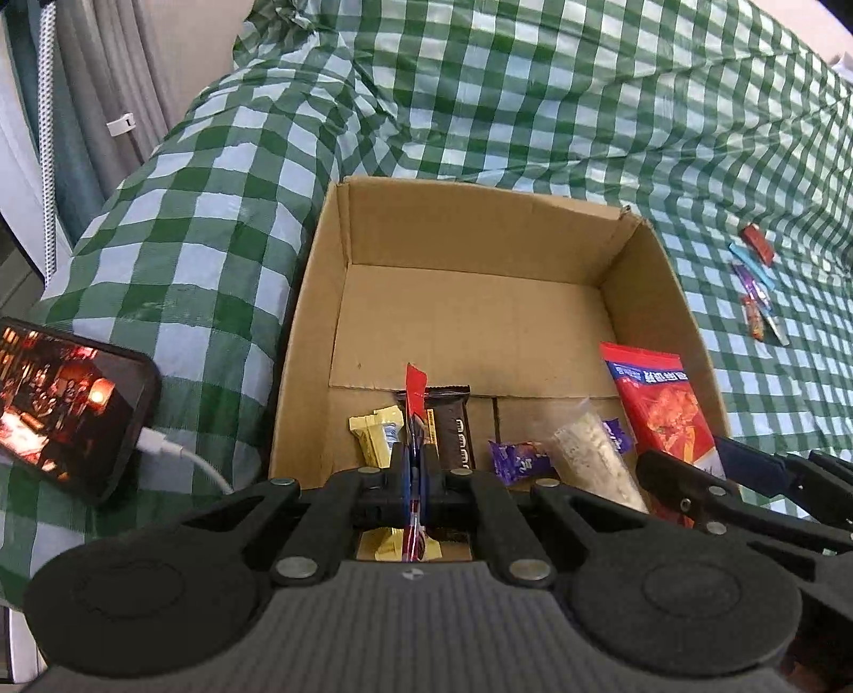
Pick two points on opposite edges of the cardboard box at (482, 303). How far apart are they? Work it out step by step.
Actual size ≈ 20.1 cm
Edge pixels: (470, 185), (496, 434)
Size in pixels = sqrt((496 - 470)^2 + (434 - 185)^2) = 250 px
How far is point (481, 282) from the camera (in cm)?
37.5
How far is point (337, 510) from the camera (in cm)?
8.0
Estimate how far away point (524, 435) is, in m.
0.30
